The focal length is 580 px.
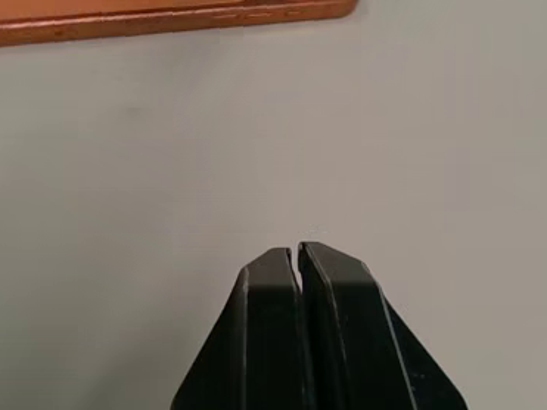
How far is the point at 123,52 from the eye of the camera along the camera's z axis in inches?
7.81

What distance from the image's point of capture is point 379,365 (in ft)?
0.211

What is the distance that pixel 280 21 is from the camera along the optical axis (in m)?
0.214

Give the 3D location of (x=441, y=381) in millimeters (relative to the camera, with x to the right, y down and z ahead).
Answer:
(19, 20, 66)

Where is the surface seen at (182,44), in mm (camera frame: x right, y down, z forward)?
(-33, -58, 209)

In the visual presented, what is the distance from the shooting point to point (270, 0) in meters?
0.204

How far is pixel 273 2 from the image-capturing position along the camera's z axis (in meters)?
0.205

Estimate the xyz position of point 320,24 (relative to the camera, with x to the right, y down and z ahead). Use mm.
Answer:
(18, -71, 230)

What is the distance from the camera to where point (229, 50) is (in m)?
0.213

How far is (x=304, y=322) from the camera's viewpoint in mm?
71

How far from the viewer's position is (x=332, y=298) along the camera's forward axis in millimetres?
72

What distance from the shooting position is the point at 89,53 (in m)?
0.193
